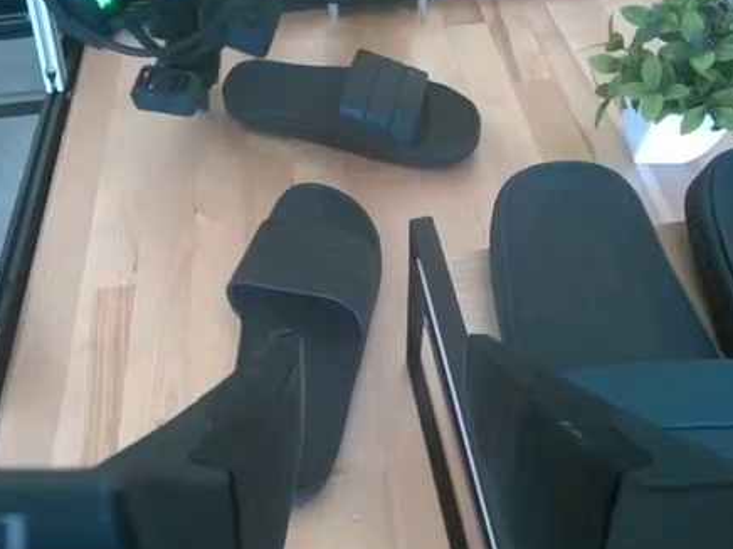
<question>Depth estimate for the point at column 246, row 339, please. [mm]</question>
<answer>397 mm.</answer>
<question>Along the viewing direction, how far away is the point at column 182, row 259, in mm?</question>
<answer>466 mm.</answer>
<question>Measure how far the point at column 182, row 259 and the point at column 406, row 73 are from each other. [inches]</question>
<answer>10.9 in.</answer>
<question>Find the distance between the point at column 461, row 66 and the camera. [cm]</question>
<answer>60.1 cm.</answer>
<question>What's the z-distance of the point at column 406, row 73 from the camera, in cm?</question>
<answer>53.2 cm.</answer>
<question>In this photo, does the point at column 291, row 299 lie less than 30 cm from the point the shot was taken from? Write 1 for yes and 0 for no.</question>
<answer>0</answer>
